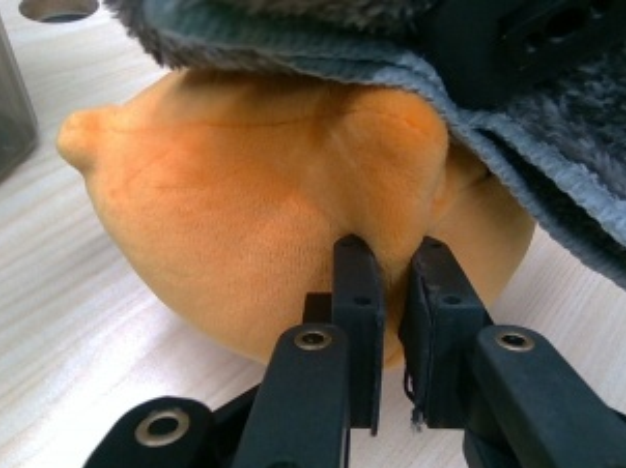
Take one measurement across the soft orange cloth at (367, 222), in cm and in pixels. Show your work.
Real size ≈ 12.5 cm
Edge pixels: (96, 208), (531, 232)
Size in pixels = √((531 - 96)² + (232 - 208)²) = 436 px
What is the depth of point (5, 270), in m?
0.185
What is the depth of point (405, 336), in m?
0.096
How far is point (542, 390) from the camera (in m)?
0.060
